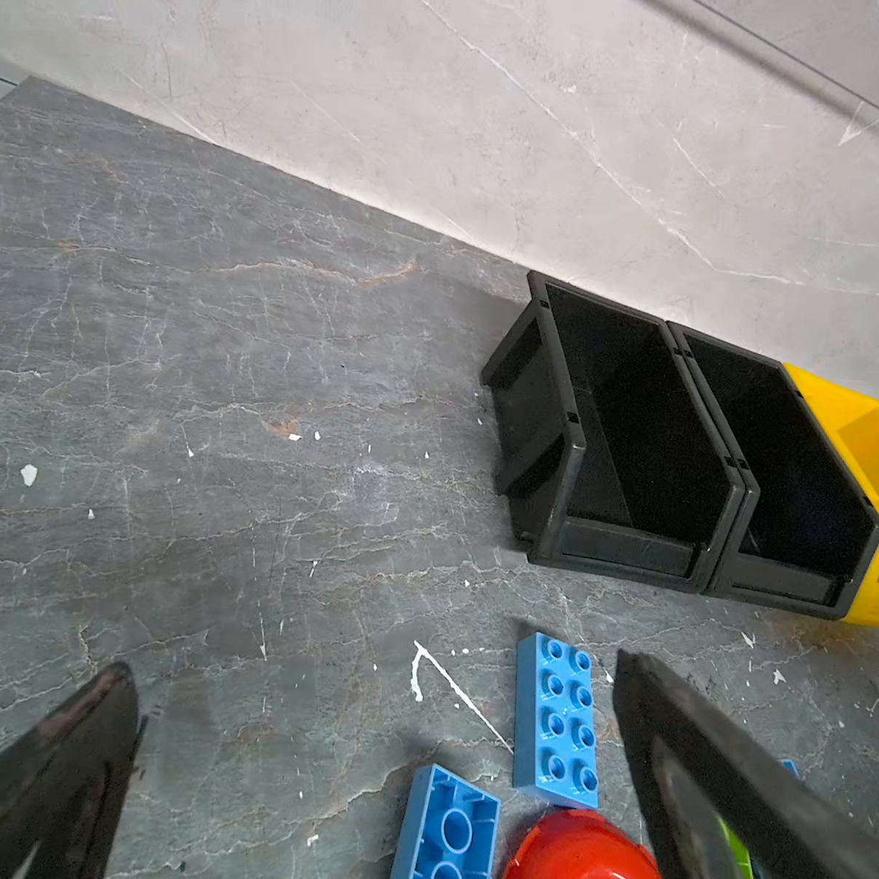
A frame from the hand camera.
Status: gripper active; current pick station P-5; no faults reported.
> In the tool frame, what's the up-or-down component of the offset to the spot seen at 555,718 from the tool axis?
Down 13.9 cm.
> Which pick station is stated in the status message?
The stated pick station is P-5.
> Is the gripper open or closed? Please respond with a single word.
Open
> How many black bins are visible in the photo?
Two black bins
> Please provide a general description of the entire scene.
A worn, dark grey surface with pale veins and chips meets a lighter, marbled surface at the top of the view. Open storage bins in black and yellow stand on the right, while blue toy bricks and a shiny red object lie near the bottom. Two dark gripper fingers extend into view from the lower edges.
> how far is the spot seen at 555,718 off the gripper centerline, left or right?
Right 8.4 cm.
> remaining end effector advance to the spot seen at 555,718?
8.7 cm.
